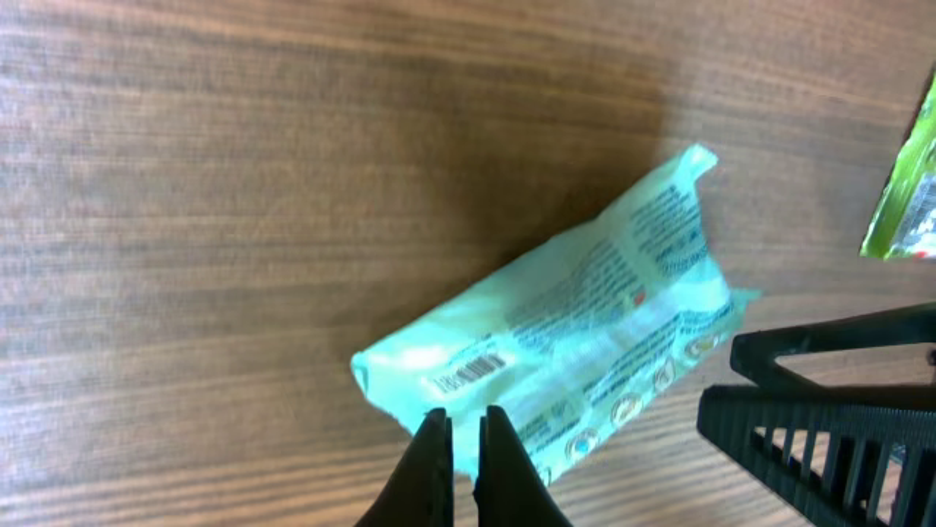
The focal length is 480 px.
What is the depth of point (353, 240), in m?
0.141
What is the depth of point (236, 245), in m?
0.129
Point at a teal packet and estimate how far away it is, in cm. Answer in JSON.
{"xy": [576, 331], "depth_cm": 14.6}
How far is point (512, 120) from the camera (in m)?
0.149
